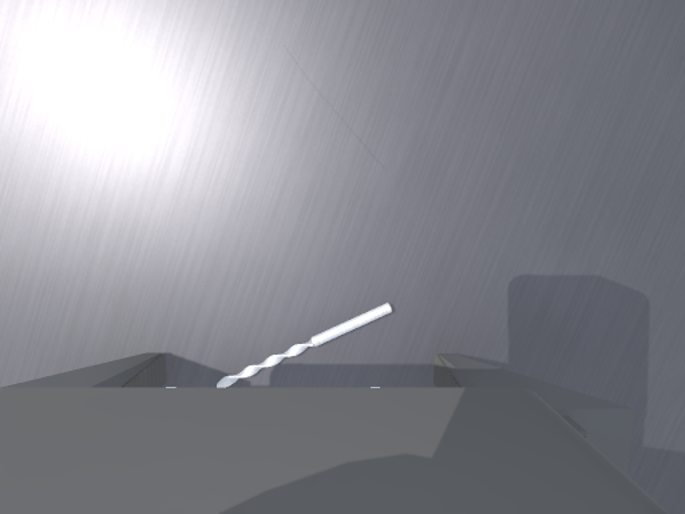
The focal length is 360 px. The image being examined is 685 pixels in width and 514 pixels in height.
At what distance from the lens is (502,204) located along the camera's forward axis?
11.0cm

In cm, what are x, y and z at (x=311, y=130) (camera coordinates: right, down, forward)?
(-0.9, -3.7, 10.6)

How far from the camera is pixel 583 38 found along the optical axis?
10.5 cm

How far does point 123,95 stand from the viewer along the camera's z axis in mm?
103

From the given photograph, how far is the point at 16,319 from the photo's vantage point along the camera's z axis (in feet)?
0.357

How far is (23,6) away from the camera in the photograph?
100mm

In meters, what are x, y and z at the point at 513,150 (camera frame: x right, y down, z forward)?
(0.051, -0.032, 0.108)

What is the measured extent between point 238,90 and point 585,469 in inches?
4.36

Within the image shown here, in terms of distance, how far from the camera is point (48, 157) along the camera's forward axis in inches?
4.11

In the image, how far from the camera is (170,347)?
4.38 inches

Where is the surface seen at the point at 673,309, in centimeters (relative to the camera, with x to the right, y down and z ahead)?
(10.5, 1.7, 11.5)

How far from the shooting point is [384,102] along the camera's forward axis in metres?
0.105

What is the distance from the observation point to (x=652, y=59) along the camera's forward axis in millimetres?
106
